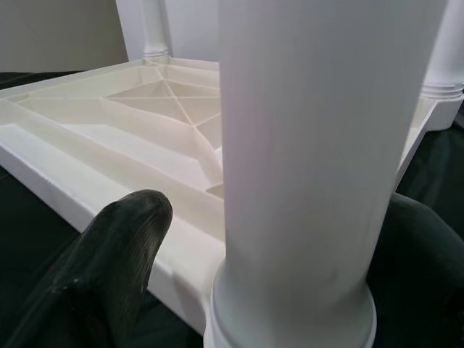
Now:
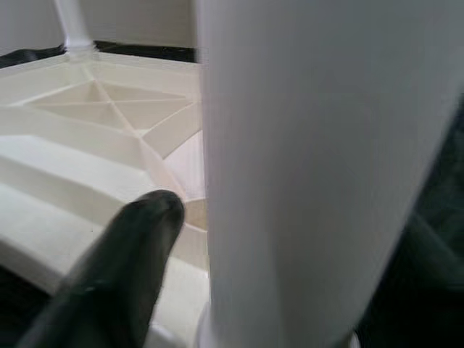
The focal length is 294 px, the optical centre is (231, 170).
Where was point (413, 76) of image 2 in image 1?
out of view
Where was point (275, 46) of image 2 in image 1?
out of view
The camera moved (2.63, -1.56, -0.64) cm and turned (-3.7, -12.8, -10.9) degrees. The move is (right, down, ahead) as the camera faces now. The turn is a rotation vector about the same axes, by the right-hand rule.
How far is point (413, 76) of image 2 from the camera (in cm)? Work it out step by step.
Match in image 1: out of view, so can't triangulate
Depth by eye ~ 4.9 cm
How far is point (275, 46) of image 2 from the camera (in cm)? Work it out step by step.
Match in image 1: out of view, so can't triangulate
Depth by eye ~ 4.9 cm
